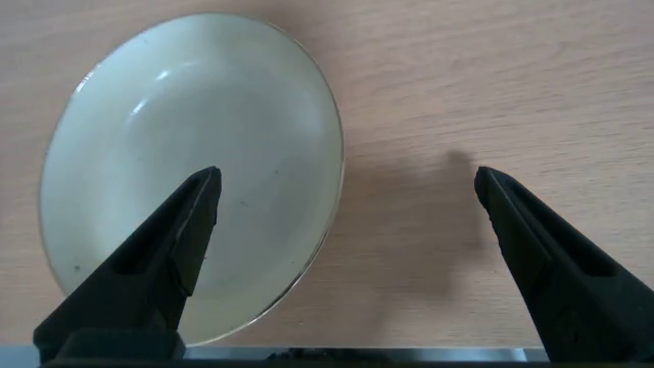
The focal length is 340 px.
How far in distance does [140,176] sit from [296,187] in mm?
91

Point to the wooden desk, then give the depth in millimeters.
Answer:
[531,83], 140 millimeters

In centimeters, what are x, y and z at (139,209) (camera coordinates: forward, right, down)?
(18.0, -10.1, 1.5)

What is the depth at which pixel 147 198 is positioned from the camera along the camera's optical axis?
0.593 ft

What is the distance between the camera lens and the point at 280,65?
163 mm

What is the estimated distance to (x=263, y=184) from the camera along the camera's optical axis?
16.6 centimetres

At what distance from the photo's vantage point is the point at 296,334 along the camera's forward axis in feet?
0.49

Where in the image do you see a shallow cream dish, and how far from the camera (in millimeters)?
(204, 133), 177 millimeters

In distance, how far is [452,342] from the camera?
0.13 m

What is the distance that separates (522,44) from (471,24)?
24 mm

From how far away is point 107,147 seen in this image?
0.608 feet

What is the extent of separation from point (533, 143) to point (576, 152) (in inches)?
0.60

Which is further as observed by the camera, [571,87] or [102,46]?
[102,46]

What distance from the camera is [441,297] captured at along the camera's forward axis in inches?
5.33

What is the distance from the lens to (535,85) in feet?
0.46

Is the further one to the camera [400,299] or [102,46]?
[102,46]

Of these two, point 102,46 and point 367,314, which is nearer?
point 367,314

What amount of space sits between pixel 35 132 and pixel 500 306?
0.28m

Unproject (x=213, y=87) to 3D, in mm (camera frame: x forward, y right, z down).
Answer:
(177, -60, -50)
